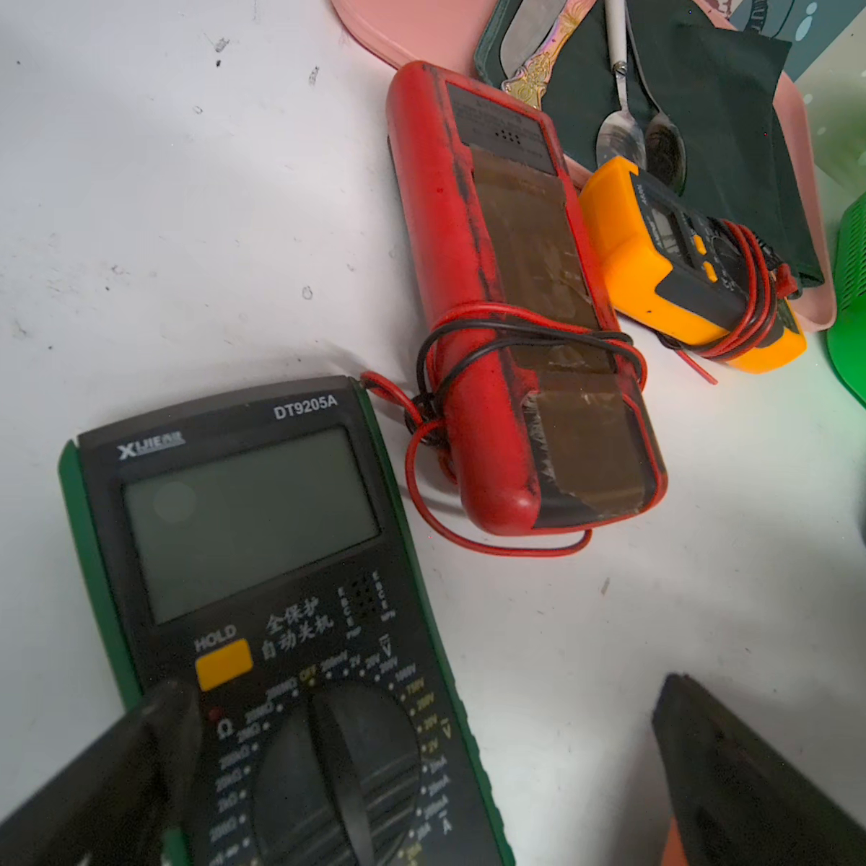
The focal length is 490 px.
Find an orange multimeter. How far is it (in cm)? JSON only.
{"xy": [680, 268], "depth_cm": 21.3}
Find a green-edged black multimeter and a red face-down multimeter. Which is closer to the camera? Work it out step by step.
Green-edged black multimeter: at (237, 512), depth ≈ 13.5 cm
Red face-down multimeter: at (540, 404), depth ≈ 16.5 cm
Compare the depths: 13.5 < 16.5
Closer: green-edged black multimeter
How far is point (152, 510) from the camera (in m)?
0.127
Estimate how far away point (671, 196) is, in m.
0.248
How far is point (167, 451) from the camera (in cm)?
13.0
